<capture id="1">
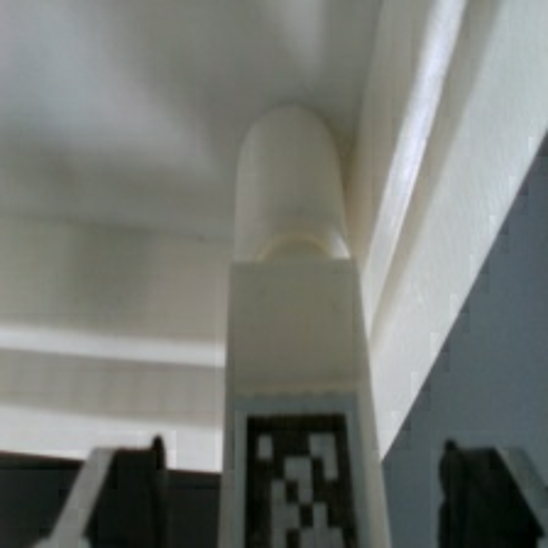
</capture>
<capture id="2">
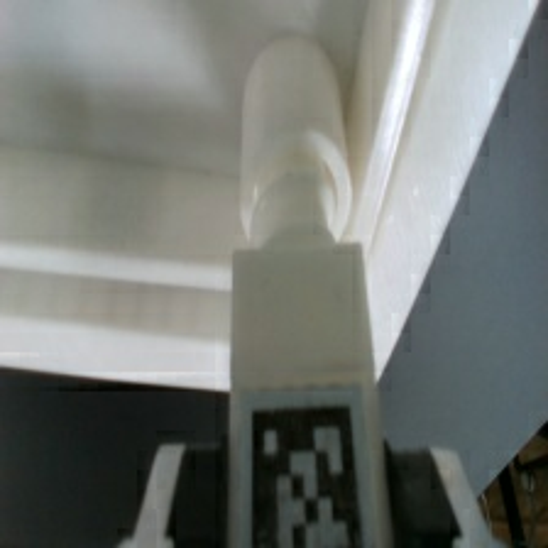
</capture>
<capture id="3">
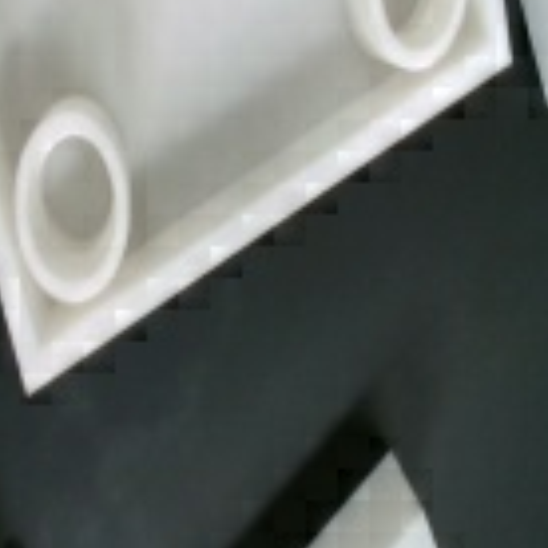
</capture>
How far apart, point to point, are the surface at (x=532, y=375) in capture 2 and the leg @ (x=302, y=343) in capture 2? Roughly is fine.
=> 8 inches
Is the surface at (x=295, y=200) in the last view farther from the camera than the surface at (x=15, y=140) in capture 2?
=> yep
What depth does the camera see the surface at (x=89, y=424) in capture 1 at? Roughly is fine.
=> 5 inches
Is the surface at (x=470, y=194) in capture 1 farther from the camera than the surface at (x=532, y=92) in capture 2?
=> nope
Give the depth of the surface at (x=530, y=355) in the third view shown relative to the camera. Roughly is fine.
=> 10 inches
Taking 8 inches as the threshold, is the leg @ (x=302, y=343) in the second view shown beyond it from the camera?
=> nope
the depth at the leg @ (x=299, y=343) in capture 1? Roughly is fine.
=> 3 inches
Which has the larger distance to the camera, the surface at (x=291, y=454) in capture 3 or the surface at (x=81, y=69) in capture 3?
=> the surface at (x=291, y=454) in capture 3
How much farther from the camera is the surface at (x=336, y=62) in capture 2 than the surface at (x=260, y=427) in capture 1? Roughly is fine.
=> 2 inches
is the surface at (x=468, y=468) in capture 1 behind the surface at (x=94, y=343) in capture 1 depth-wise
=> nope
